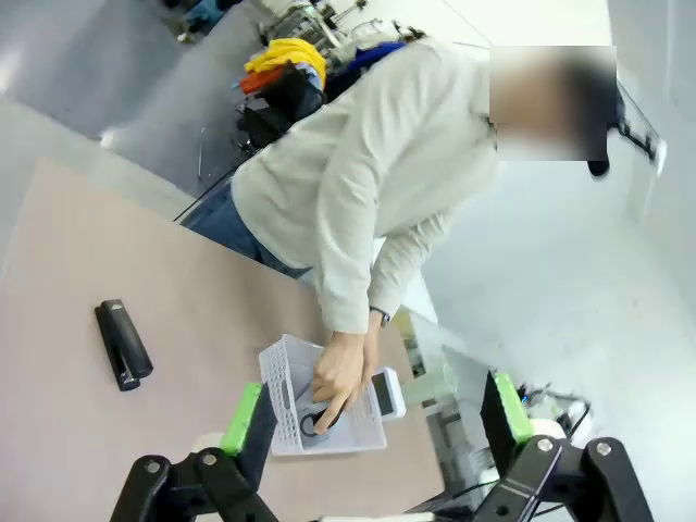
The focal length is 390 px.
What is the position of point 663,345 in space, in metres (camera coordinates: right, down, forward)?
(2.670, 0.559, 2.631)

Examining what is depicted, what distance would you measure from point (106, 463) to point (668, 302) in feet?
12.600

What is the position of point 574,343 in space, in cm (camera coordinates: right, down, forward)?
(198.5, 56.5, 315.6)

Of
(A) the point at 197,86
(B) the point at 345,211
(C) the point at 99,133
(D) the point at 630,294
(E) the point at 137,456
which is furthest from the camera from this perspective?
(D) the point at 630,294

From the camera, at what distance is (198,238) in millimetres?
708

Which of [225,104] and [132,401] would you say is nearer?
[132,401]

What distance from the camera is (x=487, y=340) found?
370.2cm

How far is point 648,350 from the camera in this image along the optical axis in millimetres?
2708

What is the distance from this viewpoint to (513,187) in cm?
280.5

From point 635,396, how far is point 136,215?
11.925 feet

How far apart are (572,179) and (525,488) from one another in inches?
127.72

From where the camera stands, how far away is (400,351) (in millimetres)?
1292

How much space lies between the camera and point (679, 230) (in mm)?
2225

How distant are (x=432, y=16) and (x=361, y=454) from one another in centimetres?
367.8

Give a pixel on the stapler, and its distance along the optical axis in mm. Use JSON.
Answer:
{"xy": [123, 344], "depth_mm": 442}

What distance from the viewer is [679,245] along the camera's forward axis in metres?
2.337

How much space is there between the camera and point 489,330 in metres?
3.724

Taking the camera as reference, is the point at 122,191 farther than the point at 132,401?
Yes
